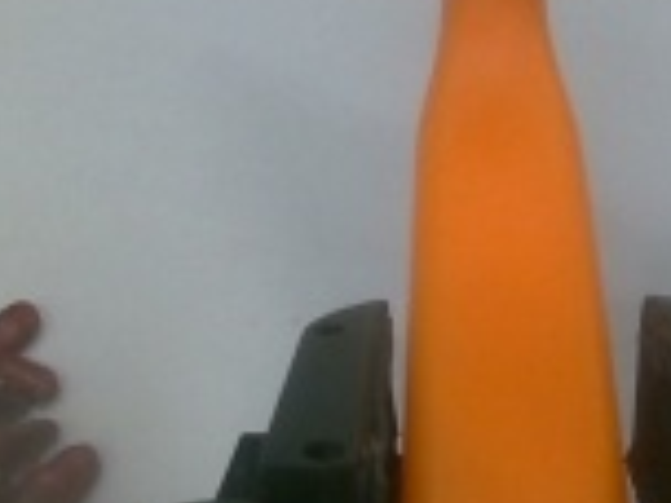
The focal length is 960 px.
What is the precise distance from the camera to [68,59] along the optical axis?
0.252 metres

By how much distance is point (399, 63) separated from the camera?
0.239m

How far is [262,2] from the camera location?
0.853ft

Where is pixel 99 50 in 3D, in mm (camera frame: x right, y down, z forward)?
(-59, -50, 254)

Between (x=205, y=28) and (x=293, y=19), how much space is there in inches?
0.89

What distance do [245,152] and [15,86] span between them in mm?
65

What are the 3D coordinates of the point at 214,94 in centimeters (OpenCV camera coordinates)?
(-2.8, -3.7, 23.8)

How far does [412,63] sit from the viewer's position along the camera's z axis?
0.238m

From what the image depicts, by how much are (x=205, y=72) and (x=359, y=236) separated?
6.8 centimetres

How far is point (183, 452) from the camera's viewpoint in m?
0.175

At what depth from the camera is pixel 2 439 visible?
18.0 centimetres

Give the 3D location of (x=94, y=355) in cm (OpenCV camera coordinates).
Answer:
(-4.6, 2.1, 19.1)

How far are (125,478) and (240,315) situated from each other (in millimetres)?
39

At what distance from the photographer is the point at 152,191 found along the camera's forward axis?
0.718 feet

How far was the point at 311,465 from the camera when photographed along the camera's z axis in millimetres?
73

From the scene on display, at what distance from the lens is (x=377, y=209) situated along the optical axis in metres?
0.208
